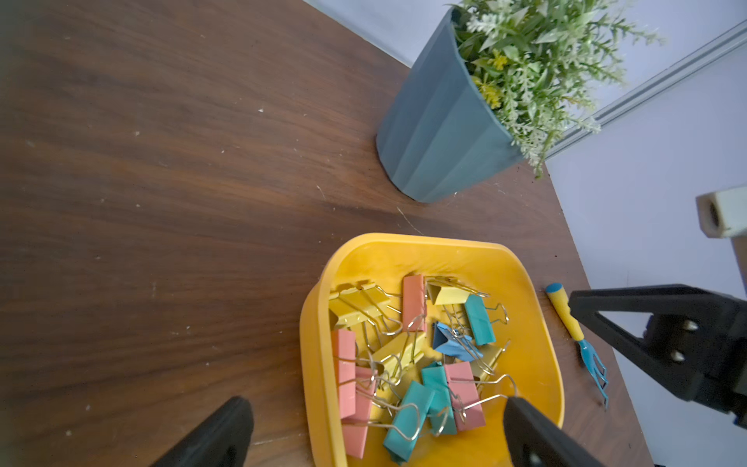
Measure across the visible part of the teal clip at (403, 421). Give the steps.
True size ≈ 2.1 cm
Edges: (394, 417), (420, 428)
Apparent size = sqrt((420 - 394)^2 + (428 - 417)^2) = 28 px
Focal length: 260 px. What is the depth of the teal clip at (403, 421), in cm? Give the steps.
Depth = focal length * true size / apparent size = 260 * 2.1 / 28 = 19.5 cm
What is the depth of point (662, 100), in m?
0.526
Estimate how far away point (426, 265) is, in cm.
25.8
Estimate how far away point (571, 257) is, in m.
0.575
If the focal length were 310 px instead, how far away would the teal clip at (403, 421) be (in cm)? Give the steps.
Depth = focal length * true size / apparent size = 310 * 2.1 / 28 = 23.2 cm
